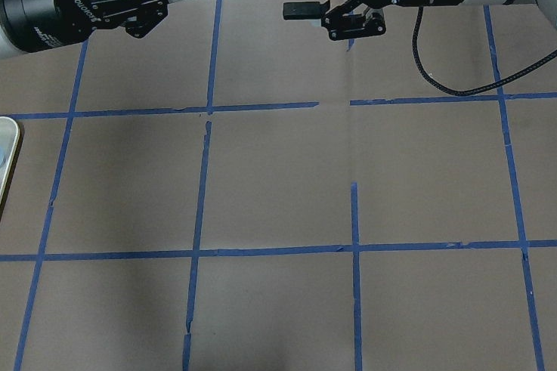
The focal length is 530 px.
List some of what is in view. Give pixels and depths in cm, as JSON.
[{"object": "cream plastic tray", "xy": [5, 131], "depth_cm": 89.6}]
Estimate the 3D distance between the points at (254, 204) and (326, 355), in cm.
24.3
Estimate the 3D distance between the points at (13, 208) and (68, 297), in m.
0.18
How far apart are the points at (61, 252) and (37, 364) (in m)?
0.15
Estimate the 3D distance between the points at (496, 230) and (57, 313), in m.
0.66
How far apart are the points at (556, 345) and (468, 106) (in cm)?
37.0
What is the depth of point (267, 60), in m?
0.93
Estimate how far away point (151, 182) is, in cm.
84.3
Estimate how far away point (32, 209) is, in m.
0.84
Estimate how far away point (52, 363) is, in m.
0.74
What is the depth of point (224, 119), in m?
0.89
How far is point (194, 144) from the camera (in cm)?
86.8
